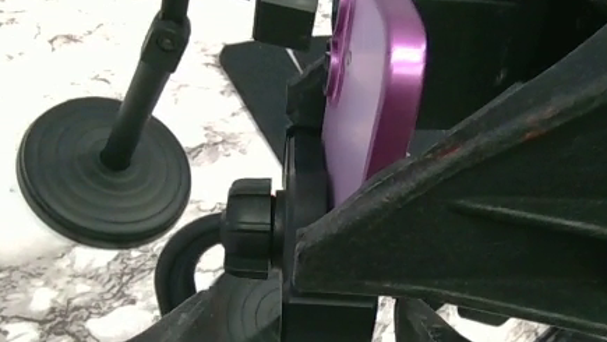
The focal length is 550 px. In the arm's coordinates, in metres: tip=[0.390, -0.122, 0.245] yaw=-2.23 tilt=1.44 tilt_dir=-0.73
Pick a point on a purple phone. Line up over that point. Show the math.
Purple phone: at (377, 45)
Going straight down, the gripper lands at: (306, 305)
Offset right in the image ≈ -0.021 m, after correcting for the viewing angle (in raw pixels, the point is right of the landing spot)
Offset up in the image ≈ 0.023 m
Image right, in the arm's axes = (cos(yaw), sin(yaw)) = (cos(-2.23), sin(-2.23)) = (-0.612, -0.790)
Image up, in the arm's axes = (-sin(yaw), cos(yaw)) = (0.790, -0.612)
Move = offset right × image right + offset up × image up = -0.021 × (-0.612, -0.790) + 0.023 × (0.790, -0.612) = (0.031, 0.003) m
New position = tip + move = (0.390, -0.122) + (0.031, 0.003) = (0.421, -0.119) m
Distance to move = √(0.031² + 0.003²) = 0.031 m
Lined up before moving (within 0.02 m)? 0.031 ≥ 0.02, so no
